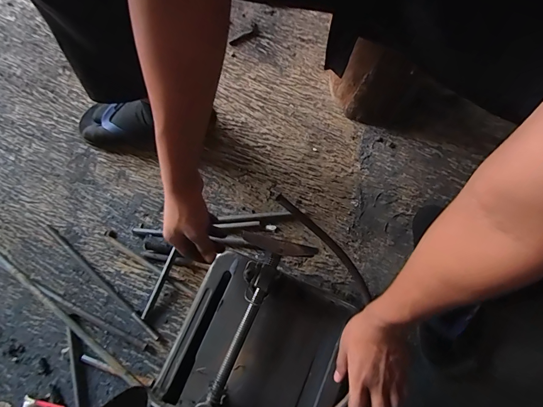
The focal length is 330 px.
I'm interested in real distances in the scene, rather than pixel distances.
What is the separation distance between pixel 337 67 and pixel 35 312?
649 mm

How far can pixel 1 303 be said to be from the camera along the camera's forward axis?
58.2 centimetres

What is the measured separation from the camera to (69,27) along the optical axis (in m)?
0.419

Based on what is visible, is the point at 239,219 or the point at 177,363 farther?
the point at 239,219

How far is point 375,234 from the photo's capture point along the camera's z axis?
59.3cm

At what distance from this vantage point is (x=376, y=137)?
0.642 metres

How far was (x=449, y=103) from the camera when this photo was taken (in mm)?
648

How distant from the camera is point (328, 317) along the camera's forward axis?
50.5 cm

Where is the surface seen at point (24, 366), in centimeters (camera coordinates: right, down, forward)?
(-41.9, 27.6, 55.6)

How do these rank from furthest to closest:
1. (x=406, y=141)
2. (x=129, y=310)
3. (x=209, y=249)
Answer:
1. (x=406, y=141)
2. (x=129, y=310)
3. (x=209, y=249)

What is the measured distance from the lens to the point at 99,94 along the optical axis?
0.492 meters

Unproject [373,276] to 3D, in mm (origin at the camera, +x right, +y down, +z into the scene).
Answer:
(177, 127, 573)

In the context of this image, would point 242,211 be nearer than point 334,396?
No

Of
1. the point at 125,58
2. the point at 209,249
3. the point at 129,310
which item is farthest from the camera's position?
the point at 129,310

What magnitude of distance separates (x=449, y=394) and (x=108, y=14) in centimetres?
75.3

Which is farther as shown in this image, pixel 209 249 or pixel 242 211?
pixel 242 211

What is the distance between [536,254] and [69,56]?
0.545 meters

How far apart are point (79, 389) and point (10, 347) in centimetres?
14.7

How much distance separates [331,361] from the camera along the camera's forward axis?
0.485 metres

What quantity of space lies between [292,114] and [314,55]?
15.0cm

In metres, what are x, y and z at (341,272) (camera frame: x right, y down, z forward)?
(0.124, 0.121, 0.579)

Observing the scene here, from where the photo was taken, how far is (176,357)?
488 mm

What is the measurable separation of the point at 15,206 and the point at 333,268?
0.608 metres
